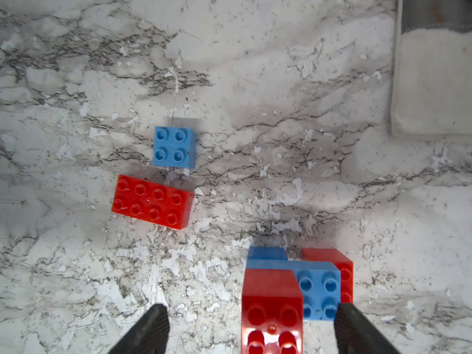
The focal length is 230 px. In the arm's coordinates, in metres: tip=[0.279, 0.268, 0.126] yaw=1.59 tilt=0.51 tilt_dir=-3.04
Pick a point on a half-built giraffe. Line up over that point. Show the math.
Half-built giraffe: at (271, 296)
Going straight down, the gripper lands at: (249, 293)
Error right in the image ≈ 0.011 m
Error up in the image ≈ -0.001 m
Image right, in the arm's axes = (cos(yaw), sin(yaw)) = (cos(1.59), sin(1.59)) = (-0.019, 1.000)
Image up, in the arm's axes = (-sin(yaw), cos(yaw)) = (-1.000, -0.019)
Move = error right × image right + error up × image up = 0.011 × (-0.019, 1.000) + (-0.001) × (-1.000, -0.019) = (0.001, 0.011) m
New position = tip + move = (0.279, 0.268) + (0.001, 0.011) = (0.280, 0.279) m
Length of the move = √(0.001² + 0.011²) = 0.011 m
Already lined up (within 0.02 m)? 0.011 < 0.02, so yes
